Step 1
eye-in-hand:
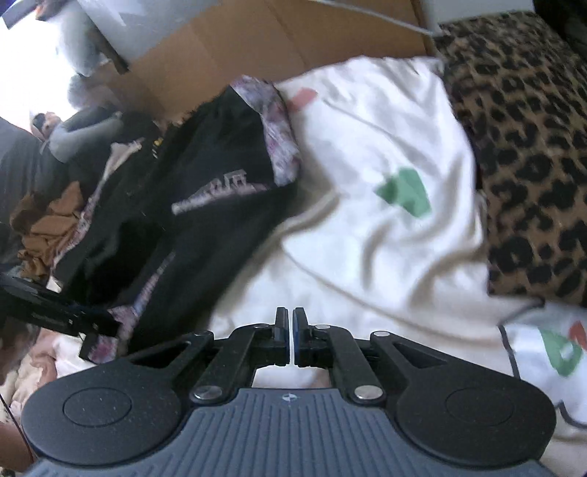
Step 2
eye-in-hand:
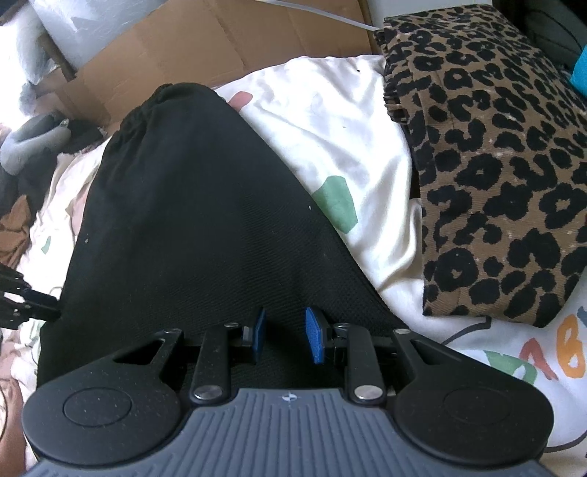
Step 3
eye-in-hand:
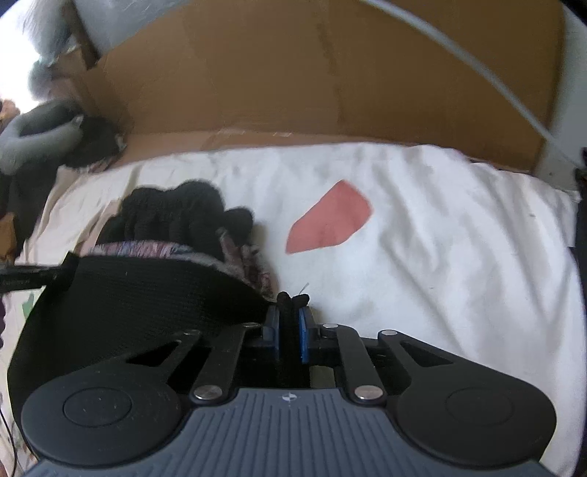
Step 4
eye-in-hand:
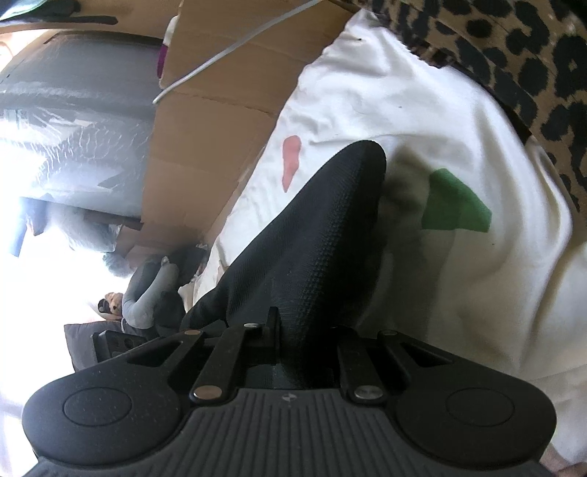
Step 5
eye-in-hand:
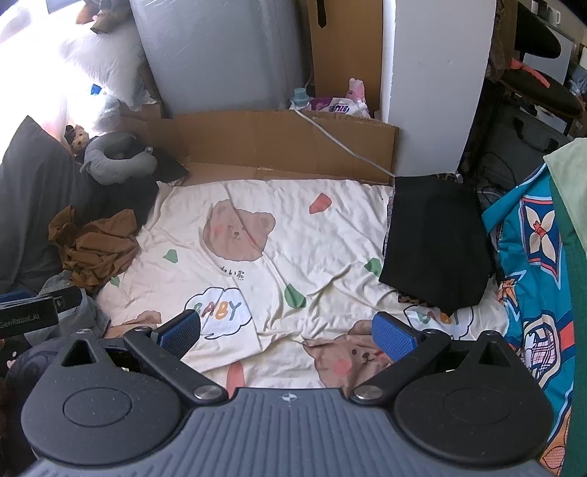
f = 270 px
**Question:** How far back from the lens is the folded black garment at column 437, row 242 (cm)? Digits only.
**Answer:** 55.2

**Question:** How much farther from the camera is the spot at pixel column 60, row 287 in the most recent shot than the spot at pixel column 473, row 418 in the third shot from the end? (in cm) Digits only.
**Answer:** 52.2

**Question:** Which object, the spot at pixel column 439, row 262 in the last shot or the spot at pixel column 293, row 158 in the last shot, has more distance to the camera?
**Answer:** spot at pixel column 293, row 158 in the last shot

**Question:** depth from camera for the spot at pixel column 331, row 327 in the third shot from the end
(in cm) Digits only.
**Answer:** 9.6

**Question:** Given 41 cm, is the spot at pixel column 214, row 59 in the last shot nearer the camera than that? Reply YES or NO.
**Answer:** NO.

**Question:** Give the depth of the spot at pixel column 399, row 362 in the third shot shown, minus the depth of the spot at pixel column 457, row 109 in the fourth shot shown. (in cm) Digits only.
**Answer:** -6.3

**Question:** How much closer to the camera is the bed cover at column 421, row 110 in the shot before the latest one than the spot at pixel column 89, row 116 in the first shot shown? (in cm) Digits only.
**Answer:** 48.1

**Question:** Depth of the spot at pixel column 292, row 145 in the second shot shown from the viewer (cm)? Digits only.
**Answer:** 24.7

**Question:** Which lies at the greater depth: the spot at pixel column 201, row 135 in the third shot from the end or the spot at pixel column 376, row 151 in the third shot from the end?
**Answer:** spot at pixel column 201, row 135 in the third shot from the end

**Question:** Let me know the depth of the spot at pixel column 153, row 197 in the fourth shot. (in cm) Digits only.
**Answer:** 62.8

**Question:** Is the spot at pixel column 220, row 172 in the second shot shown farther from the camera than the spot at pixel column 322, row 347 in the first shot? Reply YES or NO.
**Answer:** YES.

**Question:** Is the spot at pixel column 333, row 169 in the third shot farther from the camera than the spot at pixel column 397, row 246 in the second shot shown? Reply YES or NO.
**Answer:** YES.

